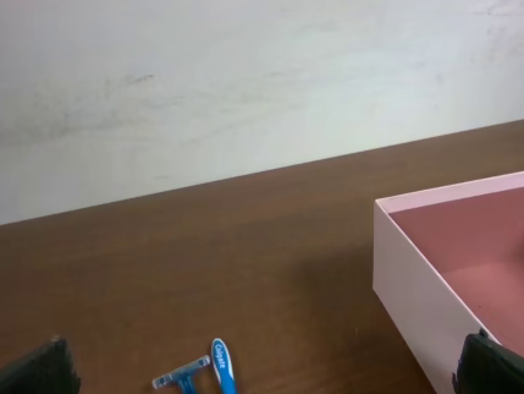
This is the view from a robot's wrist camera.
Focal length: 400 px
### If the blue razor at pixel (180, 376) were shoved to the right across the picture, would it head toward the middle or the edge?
the middle

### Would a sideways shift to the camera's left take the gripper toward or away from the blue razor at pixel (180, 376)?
toward

